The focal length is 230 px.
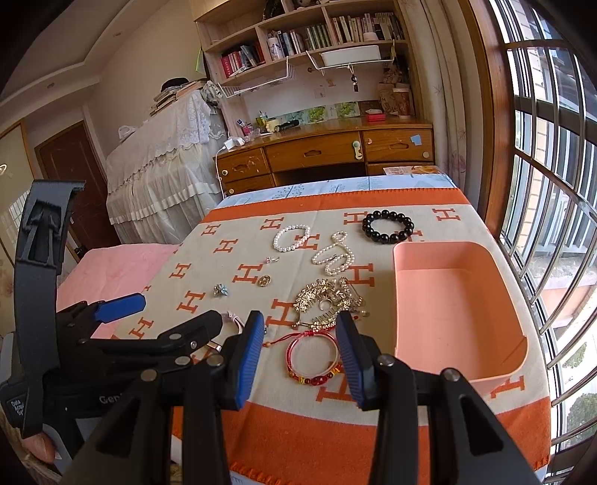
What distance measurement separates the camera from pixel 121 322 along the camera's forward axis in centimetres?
34.2

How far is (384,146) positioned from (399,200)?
638 millimetres

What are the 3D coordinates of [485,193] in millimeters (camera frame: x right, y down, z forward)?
(724, -248, 644)

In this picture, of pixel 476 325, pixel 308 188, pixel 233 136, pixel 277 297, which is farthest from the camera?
pixel 233 136

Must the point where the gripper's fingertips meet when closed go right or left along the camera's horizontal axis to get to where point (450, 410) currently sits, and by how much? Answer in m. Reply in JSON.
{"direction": "right", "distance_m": 0.045}

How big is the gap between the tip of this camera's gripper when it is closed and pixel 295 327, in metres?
0.14

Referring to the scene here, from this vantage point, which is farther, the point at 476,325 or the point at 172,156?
the point at 172,156

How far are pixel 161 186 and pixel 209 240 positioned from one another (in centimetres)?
119.2

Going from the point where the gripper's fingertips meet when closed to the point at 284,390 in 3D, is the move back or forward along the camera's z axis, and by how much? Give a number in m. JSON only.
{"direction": "forward", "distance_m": 0.073}

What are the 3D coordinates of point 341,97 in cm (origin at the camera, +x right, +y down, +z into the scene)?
(28.2, -105.1, 122.2)

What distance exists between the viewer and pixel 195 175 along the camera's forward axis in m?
1.23

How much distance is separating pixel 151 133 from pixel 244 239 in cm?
158.3

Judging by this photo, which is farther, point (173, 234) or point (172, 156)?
point (173, 234)

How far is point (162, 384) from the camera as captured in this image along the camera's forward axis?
0.06 meters

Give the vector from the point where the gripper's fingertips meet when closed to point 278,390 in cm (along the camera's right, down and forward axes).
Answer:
(-2.2, 9.8, 7.3)

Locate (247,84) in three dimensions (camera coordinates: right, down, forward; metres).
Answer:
(-0.362, -1.204, 1.223)

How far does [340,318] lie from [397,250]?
0.599 feet

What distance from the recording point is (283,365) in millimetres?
225

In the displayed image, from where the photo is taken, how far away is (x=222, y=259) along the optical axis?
16.45 inches

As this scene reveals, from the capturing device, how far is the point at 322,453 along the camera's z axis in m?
0.14

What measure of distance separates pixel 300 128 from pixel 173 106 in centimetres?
92.1

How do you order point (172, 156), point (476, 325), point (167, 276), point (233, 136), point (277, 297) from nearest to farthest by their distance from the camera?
point (476, 325)
point (277, 297)
point (167, 276)
point (172, 156)
point (233, 136)

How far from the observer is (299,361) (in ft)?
0.73

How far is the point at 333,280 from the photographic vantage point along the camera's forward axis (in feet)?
0.98

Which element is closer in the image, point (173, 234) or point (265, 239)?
point (265, 239)

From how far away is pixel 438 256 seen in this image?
9.89 inches

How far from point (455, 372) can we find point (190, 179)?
4.778ft
